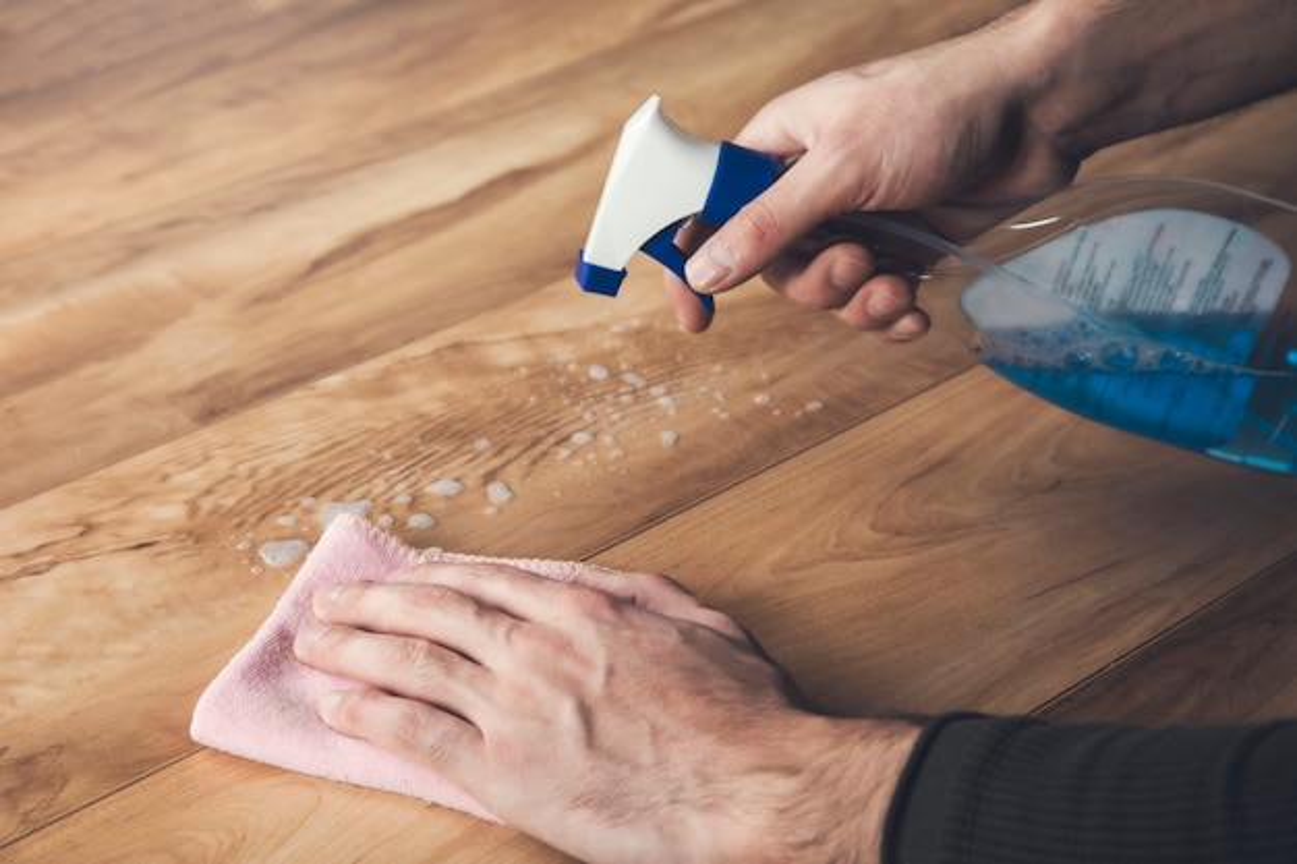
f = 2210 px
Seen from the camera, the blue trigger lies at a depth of 86.0 centimeters.
